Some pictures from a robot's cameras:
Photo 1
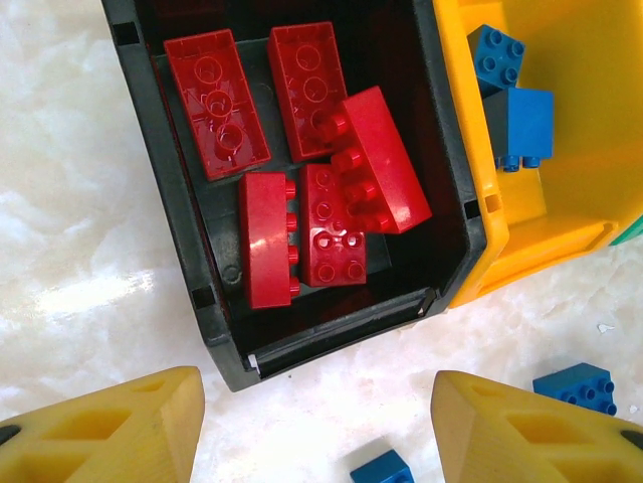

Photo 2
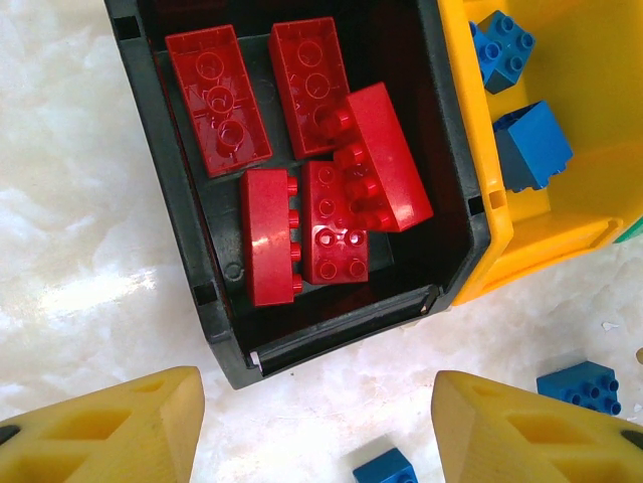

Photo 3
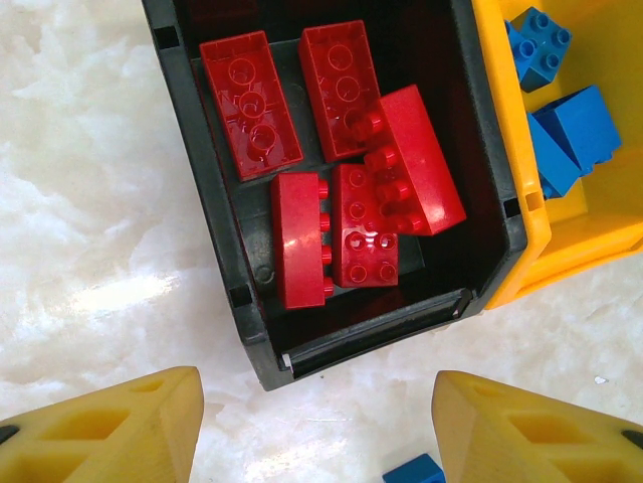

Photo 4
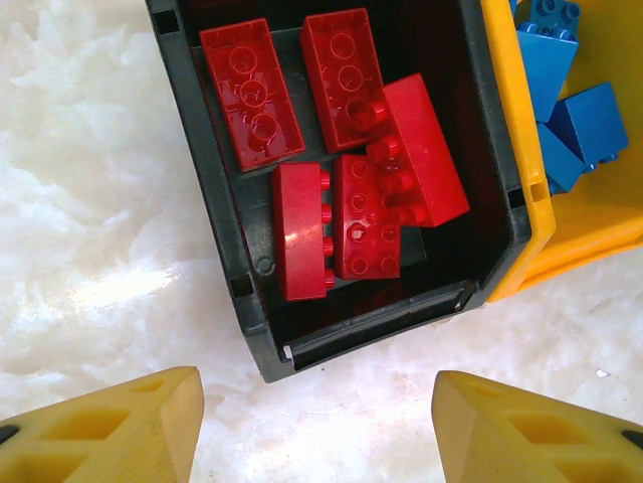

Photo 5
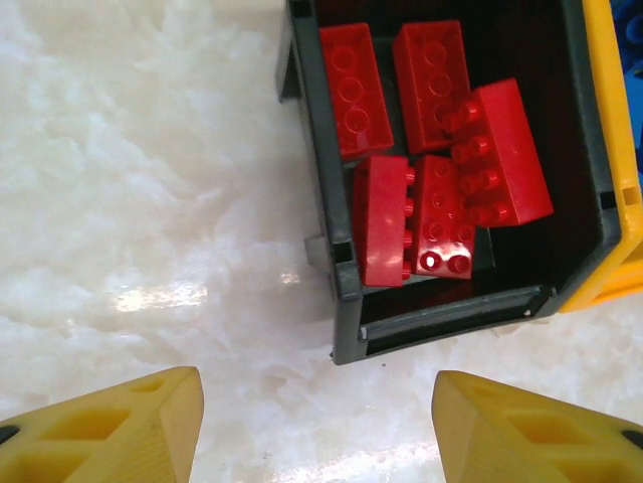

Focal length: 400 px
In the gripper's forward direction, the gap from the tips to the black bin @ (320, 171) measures 7.0 cm.
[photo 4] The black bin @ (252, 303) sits 13.6 cm from the camera.
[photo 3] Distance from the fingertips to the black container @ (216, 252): 6.2 cm.
